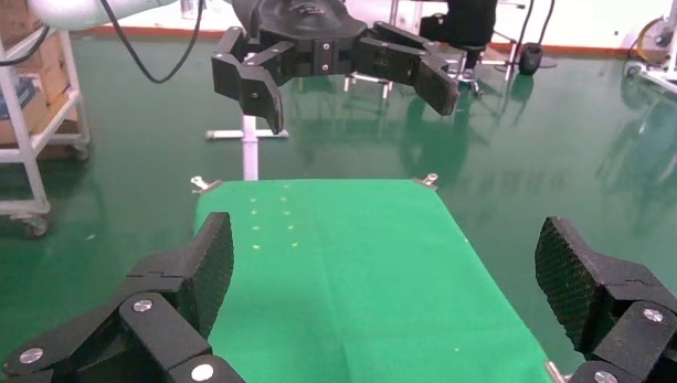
So how far away from us is the table at (350, 263) in this picture?
1. 198 centimetres 2. 98 centimetres
2

Depth estimate for the spot at pixel (370, 302), please.
1. 88 centimetres 2. 276 centimetres 3. 50 centimetres 4. 156 centimetres
1

Assess if the spot at pixel (664, 237) is at a larger distance from the camera than the spot at pixel (113, 89).
1. Yes 2. No
2

